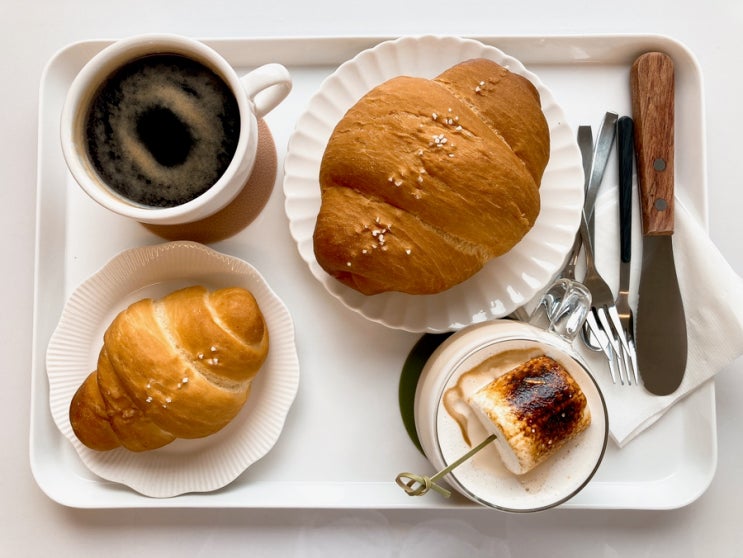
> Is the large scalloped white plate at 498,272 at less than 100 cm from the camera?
yes
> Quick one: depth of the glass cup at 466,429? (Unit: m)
0.517 m
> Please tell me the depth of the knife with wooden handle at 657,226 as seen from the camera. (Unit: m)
0.582 m
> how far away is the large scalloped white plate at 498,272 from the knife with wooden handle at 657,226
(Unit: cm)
9.9 cm
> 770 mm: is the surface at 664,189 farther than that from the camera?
no
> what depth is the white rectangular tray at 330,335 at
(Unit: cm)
59.4 cm
